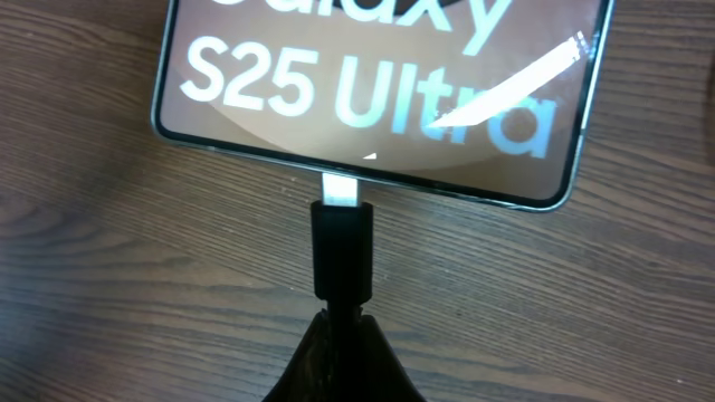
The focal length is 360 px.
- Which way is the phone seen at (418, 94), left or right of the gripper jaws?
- Right.
